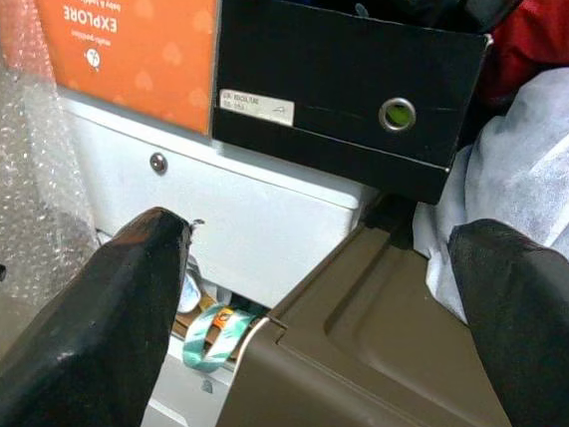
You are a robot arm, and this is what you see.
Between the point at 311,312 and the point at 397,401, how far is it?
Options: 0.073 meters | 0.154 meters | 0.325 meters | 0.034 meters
0.073 meters
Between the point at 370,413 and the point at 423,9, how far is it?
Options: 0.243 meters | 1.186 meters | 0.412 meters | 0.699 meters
0.243 meters
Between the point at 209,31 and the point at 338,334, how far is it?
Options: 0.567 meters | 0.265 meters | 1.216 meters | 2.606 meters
0.265 meters
